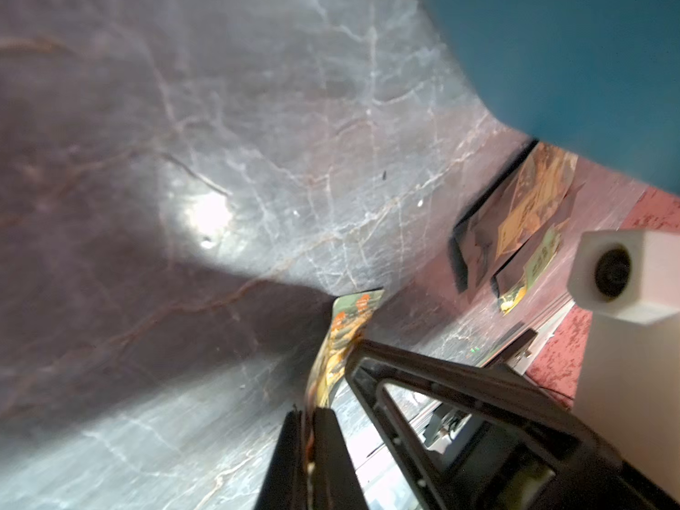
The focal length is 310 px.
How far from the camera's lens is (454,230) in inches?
5.58

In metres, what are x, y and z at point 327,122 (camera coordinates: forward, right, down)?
(0.071, -0.003, -0.029)

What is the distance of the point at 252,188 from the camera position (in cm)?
6.7

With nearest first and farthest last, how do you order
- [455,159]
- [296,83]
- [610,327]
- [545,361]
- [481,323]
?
[296,83]
[455,159]
[610,327]
[481,323]
[545,361]

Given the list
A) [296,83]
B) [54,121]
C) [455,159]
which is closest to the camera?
[54,121]

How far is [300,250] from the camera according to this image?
0.284 feet

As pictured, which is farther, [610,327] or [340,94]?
[610,327]

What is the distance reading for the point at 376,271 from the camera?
11.8 centimetres

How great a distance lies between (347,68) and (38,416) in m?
0.098

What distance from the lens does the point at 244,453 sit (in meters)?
0.126

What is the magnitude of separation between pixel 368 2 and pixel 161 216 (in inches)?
2.29

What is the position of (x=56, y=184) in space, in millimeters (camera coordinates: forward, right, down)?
(44, -45, -10)

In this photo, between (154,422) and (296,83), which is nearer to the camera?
(296,83)

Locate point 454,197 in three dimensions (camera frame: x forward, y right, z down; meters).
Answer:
(0.127, 0.045, -0.021)

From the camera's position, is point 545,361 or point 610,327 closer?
point 610,327

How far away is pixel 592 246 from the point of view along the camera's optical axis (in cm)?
13.8

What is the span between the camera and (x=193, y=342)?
0.078 meters

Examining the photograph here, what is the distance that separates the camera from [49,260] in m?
0.048

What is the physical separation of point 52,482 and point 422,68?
13.8 centimetres

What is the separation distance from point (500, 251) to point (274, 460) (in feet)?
0.518

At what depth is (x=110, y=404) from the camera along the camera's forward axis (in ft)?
0.233

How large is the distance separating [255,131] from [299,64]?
0.049 ft

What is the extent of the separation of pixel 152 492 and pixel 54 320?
3.17 inches
